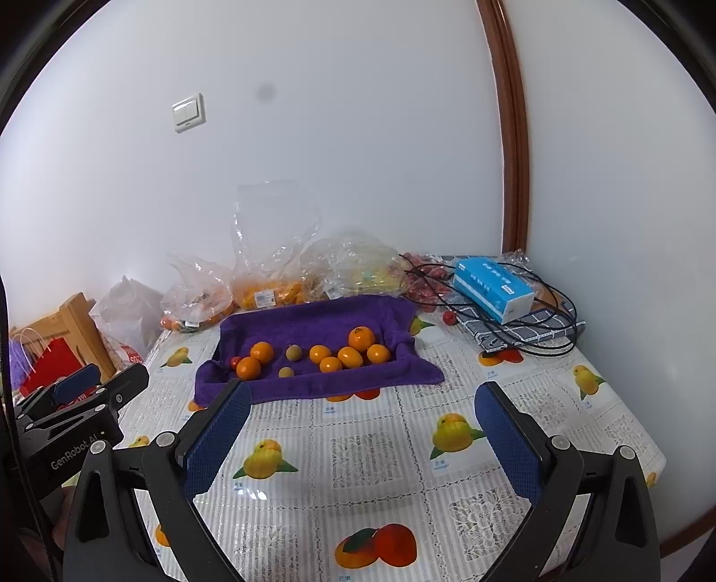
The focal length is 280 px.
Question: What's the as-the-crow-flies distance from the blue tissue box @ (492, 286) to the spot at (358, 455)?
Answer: 14.1 inches

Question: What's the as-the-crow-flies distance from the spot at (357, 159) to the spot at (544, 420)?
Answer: 24.7 inches

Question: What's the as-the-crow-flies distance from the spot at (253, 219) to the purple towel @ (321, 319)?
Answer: 9.3 inches

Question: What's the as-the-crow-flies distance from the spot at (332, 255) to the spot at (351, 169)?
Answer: 9.5 inches

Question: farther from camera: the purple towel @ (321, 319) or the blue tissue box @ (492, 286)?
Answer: the purple towel

